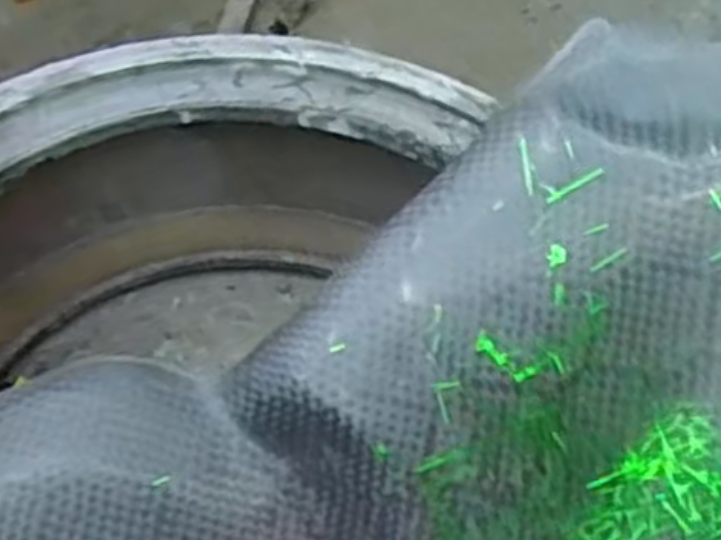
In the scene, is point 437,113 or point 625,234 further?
point 437,113

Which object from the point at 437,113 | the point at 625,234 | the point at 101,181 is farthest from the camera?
the point at 101,181

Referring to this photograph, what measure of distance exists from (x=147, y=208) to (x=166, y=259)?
0.044 metres

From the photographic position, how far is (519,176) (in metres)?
0.198

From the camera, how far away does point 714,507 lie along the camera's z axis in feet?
0.625

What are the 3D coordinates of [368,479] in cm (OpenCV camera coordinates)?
(0.1, 3.9, 20.0)

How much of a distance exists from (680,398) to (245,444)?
81 millimetres

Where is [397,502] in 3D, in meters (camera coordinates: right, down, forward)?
(0.007, 0.044, 0.200)

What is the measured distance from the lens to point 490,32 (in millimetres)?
1082

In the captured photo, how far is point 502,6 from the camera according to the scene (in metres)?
1.102

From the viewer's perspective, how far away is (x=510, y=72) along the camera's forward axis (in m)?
1.073

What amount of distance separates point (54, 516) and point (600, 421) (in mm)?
103

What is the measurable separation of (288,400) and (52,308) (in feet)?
2.251

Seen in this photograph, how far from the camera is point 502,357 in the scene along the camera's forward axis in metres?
0.195

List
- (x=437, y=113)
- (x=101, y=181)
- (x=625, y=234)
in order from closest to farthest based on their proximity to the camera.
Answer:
(x=625, y=234) < (x=437, y=113) < (x=101, y=181)

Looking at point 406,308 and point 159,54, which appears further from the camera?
point 159,54

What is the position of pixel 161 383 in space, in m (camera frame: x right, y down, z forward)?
(-0.039, 0.022, 0.208)

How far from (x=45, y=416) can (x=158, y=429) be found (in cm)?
2.2

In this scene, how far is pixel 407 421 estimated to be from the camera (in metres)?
0.197

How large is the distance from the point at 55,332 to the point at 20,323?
28 mm

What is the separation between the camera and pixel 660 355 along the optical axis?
195 mm

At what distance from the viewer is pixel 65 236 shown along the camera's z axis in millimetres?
852

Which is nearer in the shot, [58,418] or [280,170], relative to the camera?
[58,418]
